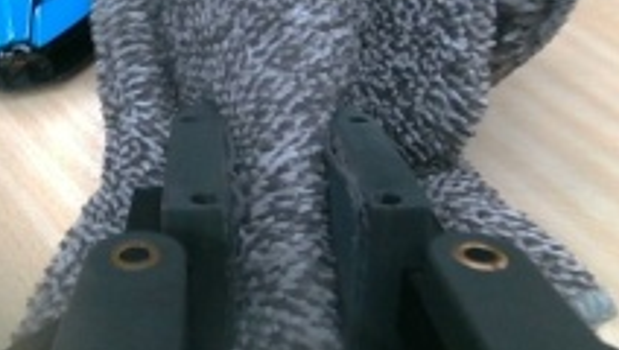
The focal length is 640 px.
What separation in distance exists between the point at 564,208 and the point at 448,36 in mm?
76

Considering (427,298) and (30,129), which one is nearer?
(427,298)

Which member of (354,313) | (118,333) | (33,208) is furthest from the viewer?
(33,208)

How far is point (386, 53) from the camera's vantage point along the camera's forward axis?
0.288 feet

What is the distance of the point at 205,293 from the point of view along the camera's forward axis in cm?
6.9

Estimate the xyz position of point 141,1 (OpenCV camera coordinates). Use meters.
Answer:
(-0.027, -0.028, 0.099)

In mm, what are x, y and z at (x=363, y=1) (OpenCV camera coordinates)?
(7, -23, 85)

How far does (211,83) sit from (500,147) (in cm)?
8.8

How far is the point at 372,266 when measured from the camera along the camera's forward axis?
0.232 feet

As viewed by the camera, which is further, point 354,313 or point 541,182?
point 541,182

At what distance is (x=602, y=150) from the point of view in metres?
0.155

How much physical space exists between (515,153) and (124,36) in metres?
0.096

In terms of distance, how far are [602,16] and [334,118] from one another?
0.115 m

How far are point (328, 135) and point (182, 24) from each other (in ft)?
0.092

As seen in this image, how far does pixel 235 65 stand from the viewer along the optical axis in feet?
0.277

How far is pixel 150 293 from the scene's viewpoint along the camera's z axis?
2.24 inches

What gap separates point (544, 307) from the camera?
6.3 cm

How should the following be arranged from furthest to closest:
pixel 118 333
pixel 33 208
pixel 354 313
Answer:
1. pixel 33 208
2. pixel 354 313
3. pixel 118 333

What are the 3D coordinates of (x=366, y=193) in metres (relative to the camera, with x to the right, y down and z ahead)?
(0.006, 0.002, 0.070)

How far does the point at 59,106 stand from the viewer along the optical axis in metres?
0.153

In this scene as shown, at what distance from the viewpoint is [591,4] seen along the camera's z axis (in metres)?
0.170

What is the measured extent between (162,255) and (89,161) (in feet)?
0.313

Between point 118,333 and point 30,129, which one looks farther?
point 30,129
